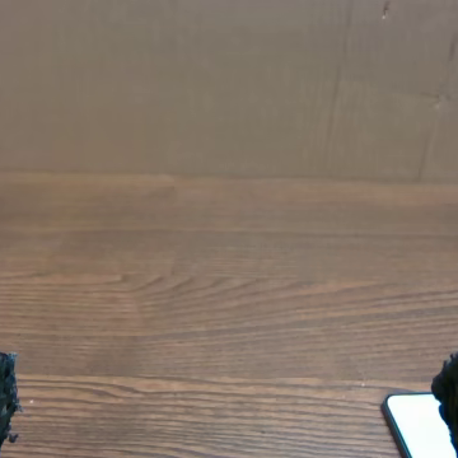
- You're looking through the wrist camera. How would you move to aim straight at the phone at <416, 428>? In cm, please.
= 12.8 right; 15.5 down
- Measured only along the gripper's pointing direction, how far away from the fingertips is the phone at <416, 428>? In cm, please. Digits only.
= 10.8
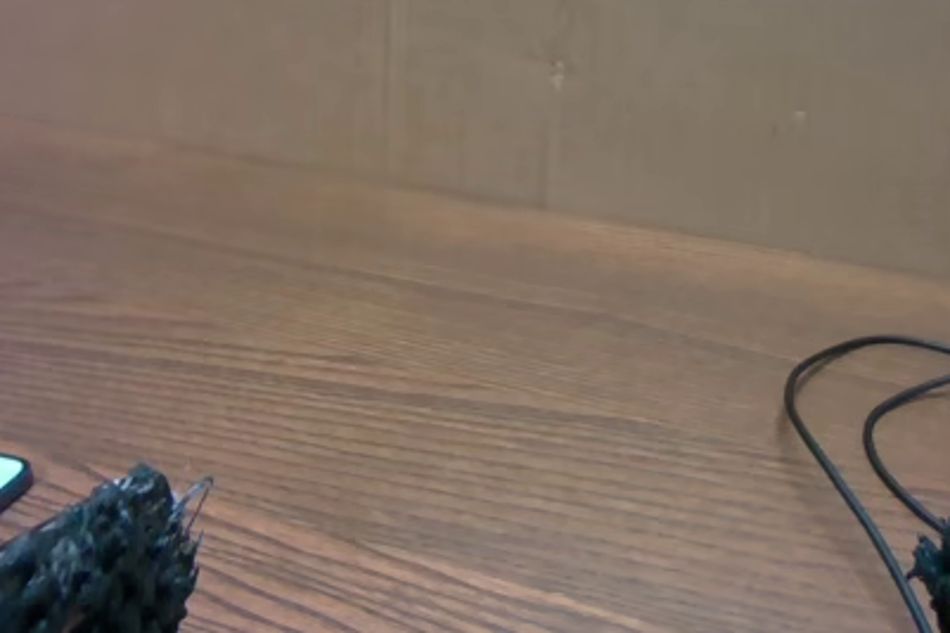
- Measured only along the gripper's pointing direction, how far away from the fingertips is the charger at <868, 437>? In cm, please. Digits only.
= 25.7
